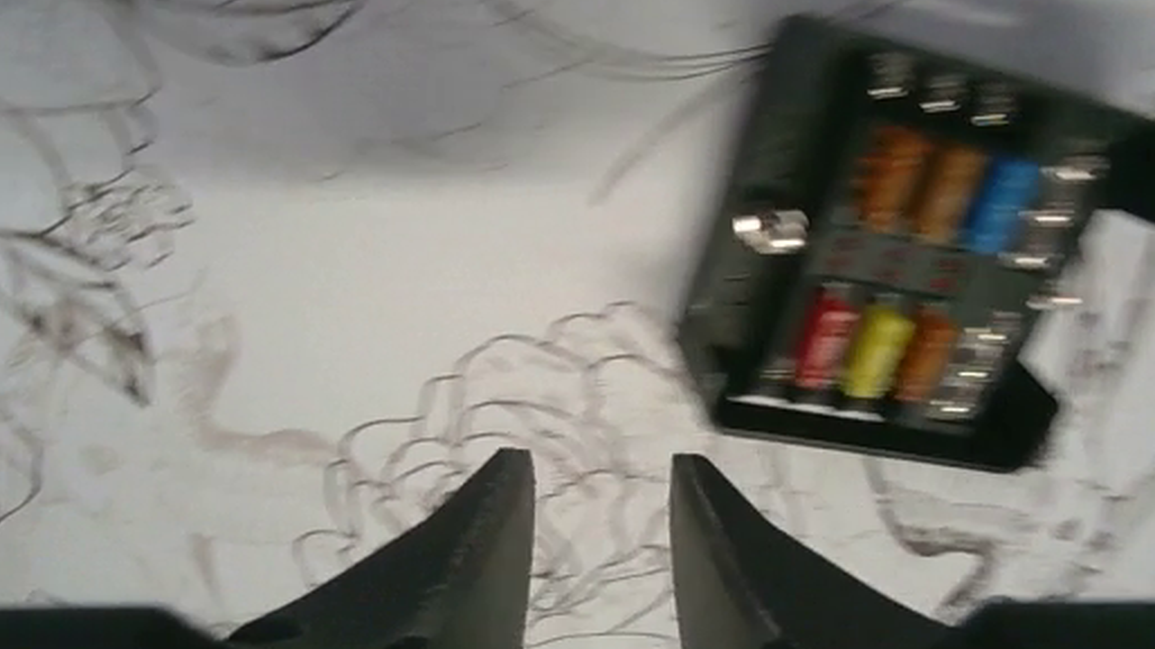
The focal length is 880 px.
Query: The orange fuse at column 888, row 169 — how wide is it in reality, in mm?
Result: 12 millimeters
Query: How far does the orange fuse at column 888, row 169 extend at its longest, in mm?
Result: 20 millimeters
Query: Depth estimate for the orange fuse at column 888, row 169, please.
A. 327 millimeters B. 173 millimeters
Result: B. 173 millimeters
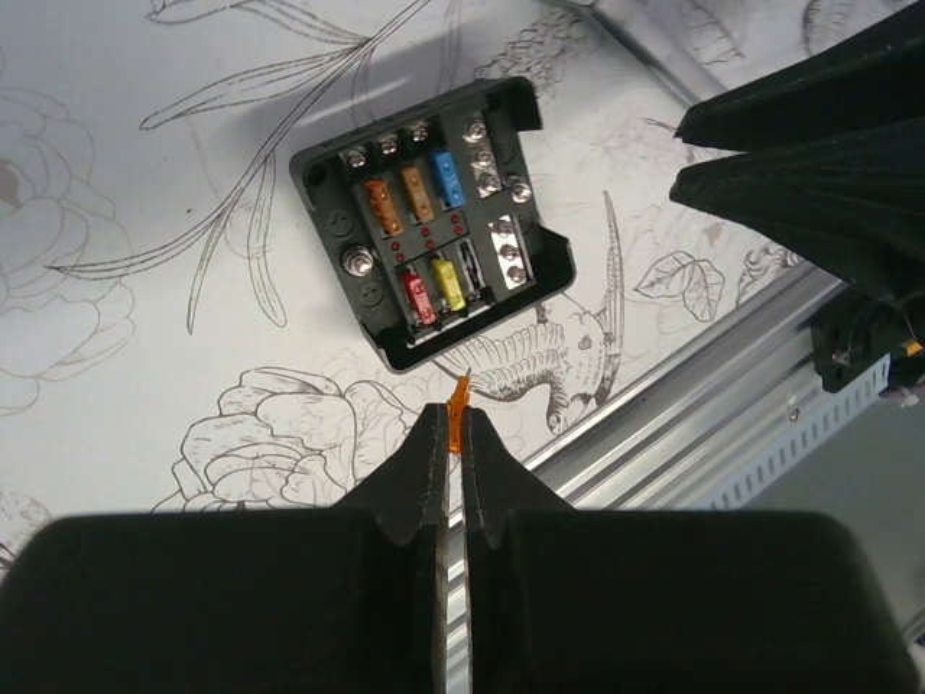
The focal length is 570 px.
Query: The fuse box — how wide is it in reality?
A. 288 millimeters B. 532 millimeters C. 84 millimeters D. 156 millimeters
Result: C. 84 millimeters
Query: Depth estimate for the fuse box, please.
A. 378 millimeters B. 196 millimeters C. 53 millimeters D. 102 millimeters
Result: B. 196 millimeters
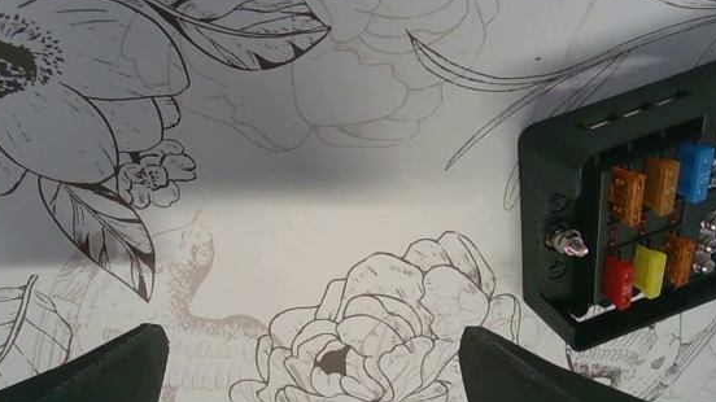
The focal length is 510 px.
Query: Depth estimate for the orange fuse at column 629, row 182, please.
A. 34 millimeters B. 75 millimeters C. 163 millimeters D. 357 millimeters
Result: C. 163 millimeters
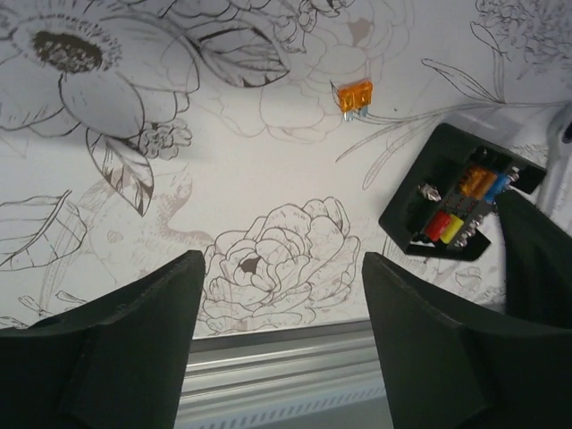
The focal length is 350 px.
Query: Depth estimate for the fuse box at column 438, row 209, please.
A. 233 millimeters B. 163 millimeters
Result: A. 233 millimeters
